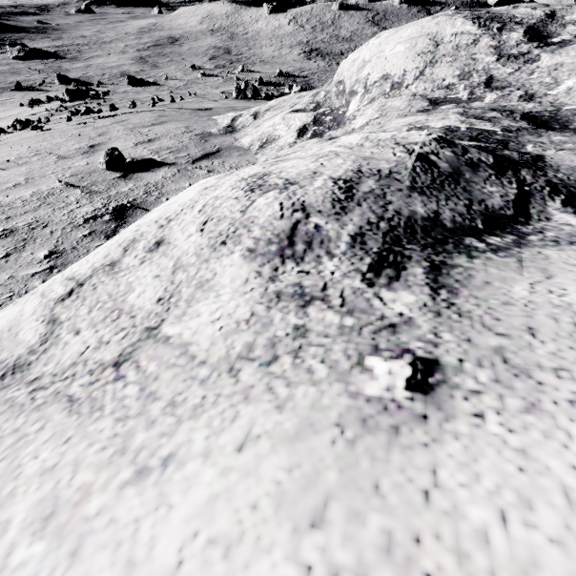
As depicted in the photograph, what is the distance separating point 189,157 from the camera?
4.85m

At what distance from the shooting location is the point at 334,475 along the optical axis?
2.24ft

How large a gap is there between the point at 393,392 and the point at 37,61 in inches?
3493

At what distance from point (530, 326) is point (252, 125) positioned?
6735 millimetres

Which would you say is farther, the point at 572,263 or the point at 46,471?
the point at 572,263

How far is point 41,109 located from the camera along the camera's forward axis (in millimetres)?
27415

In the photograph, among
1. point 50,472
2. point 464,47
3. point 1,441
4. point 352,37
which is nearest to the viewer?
point 50,472

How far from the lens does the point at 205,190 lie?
2126 mm

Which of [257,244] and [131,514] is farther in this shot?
[257,244]

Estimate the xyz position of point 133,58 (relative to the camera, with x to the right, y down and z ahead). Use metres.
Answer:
(-30.62, -45.75, 60.89)

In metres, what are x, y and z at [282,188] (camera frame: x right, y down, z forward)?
(-0.03, -0.58, 1.78)

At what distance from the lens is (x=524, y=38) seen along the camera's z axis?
3.54m

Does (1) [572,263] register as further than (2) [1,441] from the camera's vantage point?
Yes

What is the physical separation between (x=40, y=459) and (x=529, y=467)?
1.27 meters

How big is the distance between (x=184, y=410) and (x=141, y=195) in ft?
10.7

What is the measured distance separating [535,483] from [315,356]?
1.95 ft

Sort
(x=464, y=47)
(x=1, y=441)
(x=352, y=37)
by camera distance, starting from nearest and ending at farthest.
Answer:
(x=1, y=441)
(x=464, y=47)
(x=352, y=37)

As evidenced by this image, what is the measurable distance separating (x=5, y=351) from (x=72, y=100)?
39922mm

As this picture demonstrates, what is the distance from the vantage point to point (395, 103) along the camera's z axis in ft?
12.1

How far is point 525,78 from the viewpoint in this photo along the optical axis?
3.20 meters

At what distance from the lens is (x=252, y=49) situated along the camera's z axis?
67.9 m

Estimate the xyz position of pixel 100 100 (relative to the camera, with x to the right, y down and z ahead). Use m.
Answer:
(-17.89, -17.94, 29.34)

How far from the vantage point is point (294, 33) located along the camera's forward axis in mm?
78512
